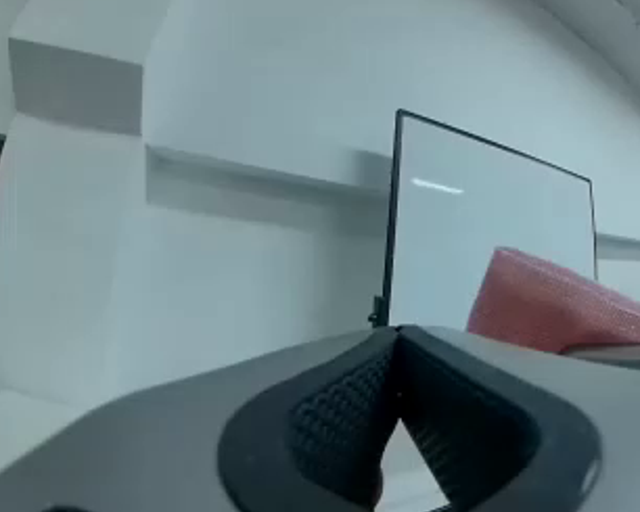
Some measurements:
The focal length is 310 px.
Operator: Depth to the pink cloth at x=561, y=297, please. Give it in cm.
Robot: 12.5cm
Operator: Depth to the surface at x=371, y=381, please. Give it in cm.
Robot: 9.8cm
Operator: Depth to the surface at x=452, y=107, please. Give it in cm.
Robot: 114.3cm
Operator: Depth to the surface at x=628, y=172, please. Give it in cm.
Robot: 168.3cm
Operator: Depth to the surface at x=379, y=241, please. Give it in cm.
Robot: 121.6cm
Operator: Depth to the surface at x=367, y=373, please. Give it in cm.
Robot: 9.6cm
